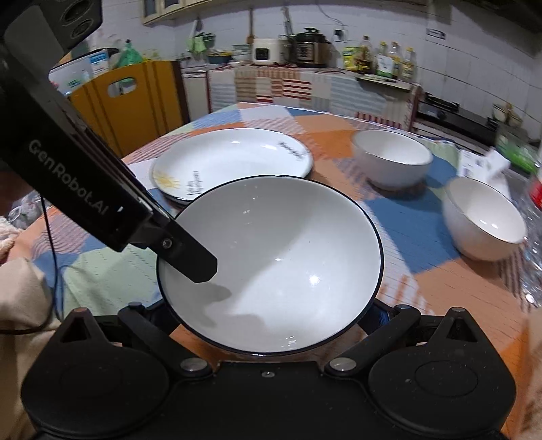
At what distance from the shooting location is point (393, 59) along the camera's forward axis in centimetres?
112.7

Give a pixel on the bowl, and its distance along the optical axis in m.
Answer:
(271, 261), 0.167 m

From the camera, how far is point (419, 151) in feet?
1.03

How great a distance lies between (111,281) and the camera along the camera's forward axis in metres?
0.23

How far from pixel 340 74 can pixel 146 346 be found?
1479 millimetres

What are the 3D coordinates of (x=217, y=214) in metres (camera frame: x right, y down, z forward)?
(-0.033, -0.014, 0.164)

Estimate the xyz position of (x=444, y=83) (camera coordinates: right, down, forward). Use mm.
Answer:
(1099, -951, 1064)

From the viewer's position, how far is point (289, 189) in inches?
6.50

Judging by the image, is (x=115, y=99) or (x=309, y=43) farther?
(x=309, y=43)

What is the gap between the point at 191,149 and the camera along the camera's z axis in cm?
35.1

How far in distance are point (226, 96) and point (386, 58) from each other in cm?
110.5

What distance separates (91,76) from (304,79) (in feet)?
3.87

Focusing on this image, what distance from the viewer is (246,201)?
16.9 centimetres

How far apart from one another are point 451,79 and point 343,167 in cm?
147.1

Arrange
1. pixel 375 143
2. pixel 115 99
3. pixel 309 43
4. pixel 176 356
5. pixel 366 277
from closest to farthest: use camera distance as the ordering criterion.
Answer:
pixel 176 356
pixel 366 277
pixel 375 143
pixel 115 99
pixel 309 43

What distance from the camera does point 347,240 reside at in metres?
0.14

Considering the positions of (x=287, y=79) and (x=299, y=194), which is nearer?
(x=299, y=194)

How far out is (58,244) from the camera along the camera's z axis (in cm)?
27.7
